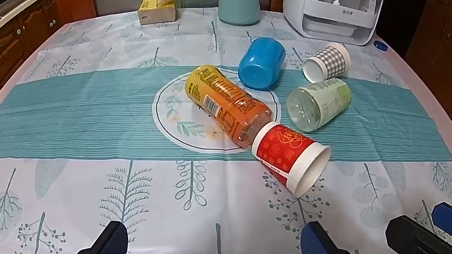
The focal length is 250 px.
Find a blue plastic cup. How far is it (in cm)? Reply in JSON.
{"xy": [262, 62], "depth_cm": 37.8}
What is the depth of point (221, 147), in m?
0.335
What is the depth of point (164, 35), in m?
0.547
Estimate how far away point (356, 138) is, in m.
0.352
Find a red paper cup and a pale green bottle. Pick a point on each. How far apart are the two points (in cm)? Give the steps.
Red paper cup: pixel (288, 157), depth ≈ 25.9 cm
Pale green bottle: pixel (317, 103), depth ≈ 31.0 cm
Offset across the image ≈ 9.6 cm
Depth offset = 31.0 − 25.9 = 5.1 cm
Total distance = √(offset across the image² + depth offset²) = √(9.6² + 5.1²) = 10.9 cm
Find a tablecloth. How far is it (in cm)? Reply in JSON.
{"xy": [52, 111], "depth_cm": 38.2}
